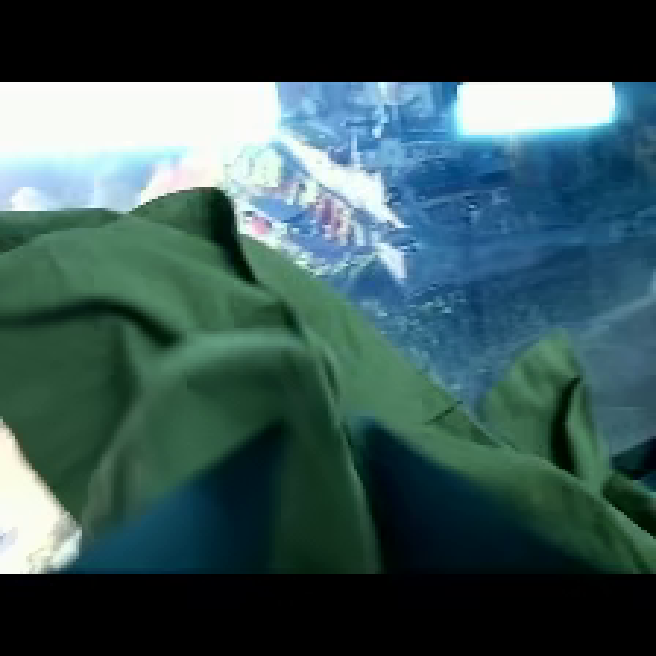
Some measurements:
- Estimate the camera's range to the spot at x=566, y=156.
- Roughly 26.8 inches
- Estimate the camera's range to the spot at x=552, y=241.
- Roughly 26.2 inches
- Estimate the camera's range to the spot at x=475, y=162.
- Roughly 24.5 inches
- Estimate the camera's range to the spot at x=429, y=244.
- Roughly 23.3 inches
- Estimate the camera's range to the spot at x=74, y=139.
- Roughly 17.7 inches
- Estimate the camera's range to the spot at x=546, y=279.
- Roughly 25.9 inches
